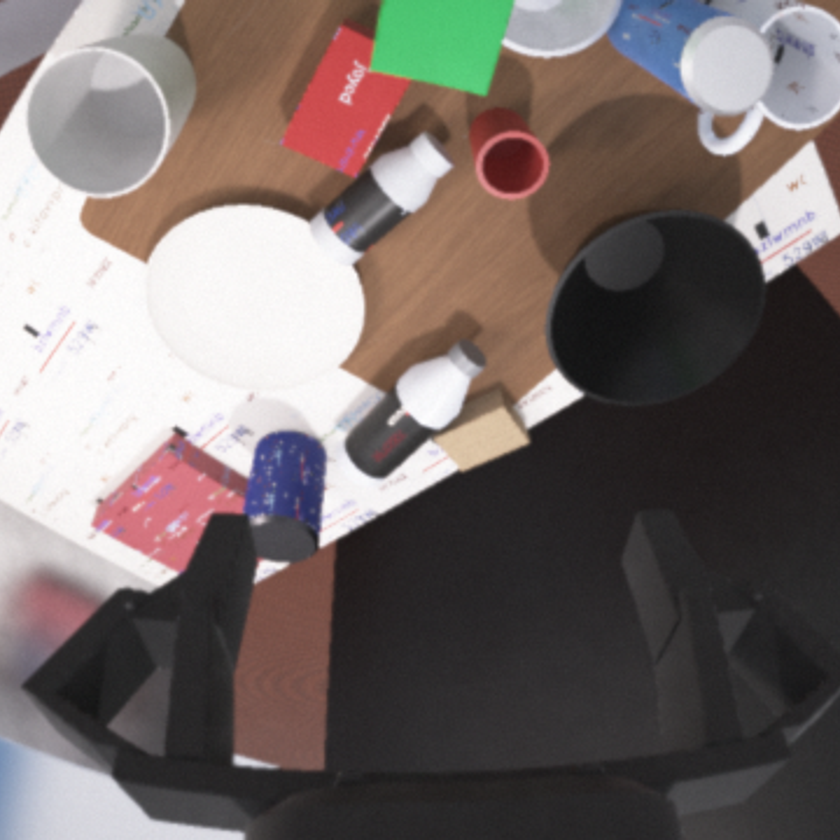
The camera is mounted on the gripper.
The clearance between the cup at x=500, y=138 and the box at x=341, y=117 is 0.054 meters.
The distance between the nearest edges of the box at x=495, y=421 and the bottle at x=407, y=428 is 0.009 meters.
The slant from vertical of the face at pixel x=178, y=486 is 90°.
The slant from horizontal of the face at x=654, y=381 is 65°.
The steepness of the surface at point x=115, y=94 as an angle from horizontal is 0°.
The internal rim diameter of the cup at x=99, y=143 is 0.091 meters.
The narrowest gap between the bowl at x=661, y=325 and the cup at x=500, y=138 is 0.046 meters.
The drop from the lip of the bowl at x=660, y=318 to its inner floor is 0.086 meters.
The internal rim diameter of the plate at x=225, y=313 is 0.175 meters.
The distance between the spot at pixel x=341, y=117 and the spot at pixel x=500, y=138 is 0.099 meters.
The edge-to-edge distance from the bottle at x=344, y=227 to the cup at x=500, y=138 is 0.014 meters.
